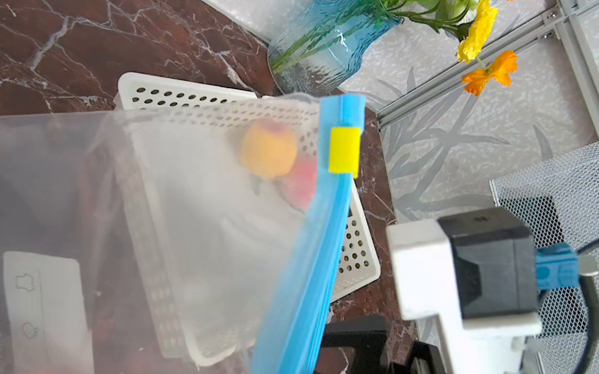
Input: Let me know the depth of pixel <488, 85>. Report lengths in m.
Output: About 0.853 meters
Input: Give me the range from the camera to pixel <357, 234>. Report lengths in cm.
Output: About 56.0 centimeters
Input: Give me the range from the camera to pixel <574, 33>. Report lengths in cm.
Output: About 74.6 centimeters
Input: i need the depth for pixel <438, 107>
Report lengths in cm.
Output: About 91.6 centimeters
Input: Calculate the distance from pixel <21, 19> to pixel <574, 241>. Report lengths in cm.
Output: About 83.5 centimeters
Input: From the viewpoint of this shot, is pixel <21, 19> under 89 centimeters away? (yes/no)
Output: Yes
